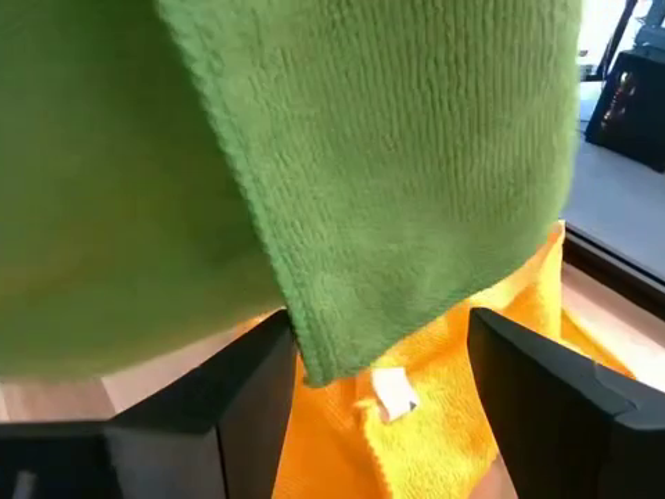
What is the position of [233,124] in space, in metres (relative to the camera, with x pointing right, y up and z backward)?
(-0.016, 0.020, -0.072)

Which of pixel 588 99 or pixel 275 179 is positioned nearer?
pixel 275 179

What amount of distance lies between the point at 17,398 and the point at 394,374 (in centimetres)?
20.0

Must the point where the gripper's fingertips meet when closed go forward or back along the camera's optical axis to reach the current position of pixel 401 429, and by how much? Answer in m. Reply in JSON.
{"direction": "forward", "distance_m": 0.096}

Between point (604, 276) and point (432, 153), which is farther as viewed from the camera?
point (604, 276)

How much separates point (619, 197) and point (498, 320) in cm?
234.5

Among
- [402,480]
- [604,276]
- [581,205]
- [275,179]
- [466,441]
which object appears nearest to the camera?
[275,179]

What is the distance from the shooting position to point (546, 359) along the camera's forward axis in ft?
0.25

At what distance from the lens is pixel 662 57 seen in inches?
84.45

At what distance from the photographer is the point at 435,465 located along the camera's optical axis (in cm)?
19.8

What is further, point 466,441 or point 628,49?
point 628,49

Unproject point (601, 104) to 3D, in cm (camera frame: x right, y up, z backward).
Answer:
(147.4, 79.2, -239.5)

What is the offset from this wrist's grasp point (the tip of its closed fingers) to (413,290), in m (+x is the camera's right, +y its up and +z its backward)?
(0.004, 0.010, 0.010)

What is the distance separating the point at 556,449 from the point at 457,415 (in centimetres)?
15.9

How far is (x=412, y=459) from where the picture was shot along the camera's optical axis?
19.6 cm

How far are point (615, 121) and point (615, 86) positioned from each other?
0.18m

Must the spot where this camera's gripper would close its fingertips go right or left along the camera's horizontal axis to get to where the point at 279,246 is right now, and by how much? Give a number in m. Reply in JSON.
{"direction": "left", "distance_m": 0.023}

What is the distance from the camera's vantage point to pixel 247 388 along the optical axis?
0.223 ft

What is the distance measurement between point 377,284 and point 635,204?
2353 mm

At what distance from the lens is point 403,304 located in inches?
3.92

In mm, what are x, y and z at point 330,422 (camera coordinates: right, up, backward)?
(-1, -80, -207)

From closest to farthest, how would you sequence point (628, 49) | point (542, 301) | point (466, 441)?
point (466, 441)
point (542, 301)
point (628, 49)

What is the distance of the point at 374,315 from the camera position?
0.322 feet

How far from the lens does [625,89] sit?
2275 mm

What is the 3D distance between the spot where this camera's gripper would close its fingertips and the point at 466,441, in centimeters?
13.4

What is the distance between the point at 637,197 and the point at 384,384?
2.32 meters

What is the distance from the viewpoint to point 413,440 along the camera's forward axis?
0.665 ft
